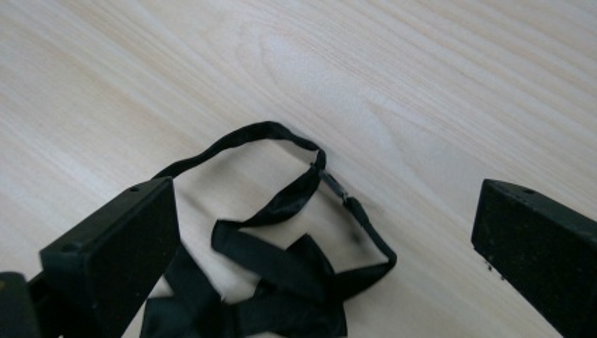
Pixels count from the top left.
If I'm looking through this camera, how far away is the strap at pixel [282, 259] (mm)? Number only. 149
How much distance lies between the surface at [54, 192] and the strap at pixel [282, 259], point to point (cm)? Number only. 13.0
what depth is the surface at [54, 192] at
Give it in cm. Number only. 16.5
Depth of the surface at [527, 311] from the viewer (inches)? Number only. 6.0
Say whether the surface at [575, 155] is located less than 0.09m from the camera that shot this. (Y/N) N.
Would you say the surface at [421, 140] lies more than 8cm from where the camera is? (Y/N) Y.
